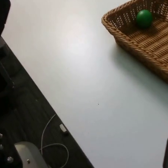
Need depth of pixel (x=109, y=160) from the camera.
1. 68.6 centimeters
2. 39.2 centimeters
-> 2
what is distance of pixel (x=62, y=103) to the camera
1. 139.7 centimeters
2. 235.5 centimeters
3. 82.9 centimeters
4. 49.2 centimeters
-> 4
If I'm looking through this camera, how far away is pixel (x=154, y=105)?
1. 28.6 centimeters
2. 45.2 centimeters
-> 2
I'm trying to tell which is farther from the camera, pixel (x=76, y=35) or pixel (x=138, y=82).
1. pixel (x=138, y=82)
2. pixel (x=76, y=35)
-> 2
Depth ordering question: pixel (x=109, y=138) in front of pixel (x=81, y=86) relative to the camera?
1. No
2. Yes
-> 2
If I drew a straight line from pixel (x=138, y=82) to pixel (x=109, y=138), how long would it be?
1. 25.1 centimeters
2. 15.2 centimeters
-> 2
